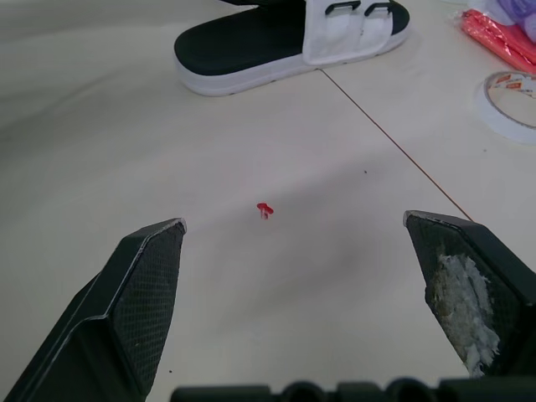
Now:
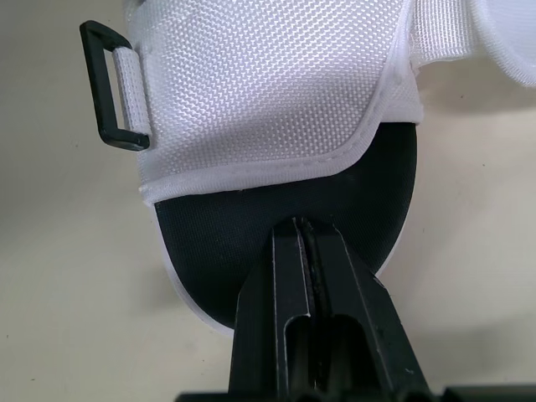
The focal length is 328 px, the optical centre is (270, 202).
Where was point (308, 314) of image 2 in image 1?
out of view
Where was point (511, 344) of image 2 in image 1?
out of view
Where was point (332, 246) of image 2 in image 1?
on the gripper
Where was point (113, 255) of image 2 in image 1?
out of view
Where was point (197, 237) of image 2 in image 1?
out of view
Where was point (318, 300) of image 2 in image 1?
on the gripper
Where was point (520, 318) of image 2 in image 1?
out of view
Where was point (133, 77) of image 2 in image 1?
out of view
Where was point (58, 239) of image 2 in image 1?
out of view
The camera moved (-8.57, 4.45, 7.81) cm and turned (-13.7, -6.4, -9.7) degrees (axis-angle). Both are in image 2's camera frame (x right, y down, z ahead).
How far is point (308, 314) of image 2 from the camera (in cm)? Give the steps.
Same point in image 1: out of view, so can't triangulate
Depth ≈ 6.1 cm
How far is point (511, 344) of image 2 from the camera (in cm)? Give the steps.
Same point in image 1: out of view, so can't triangulate
Depth ≈ 10.6 cm
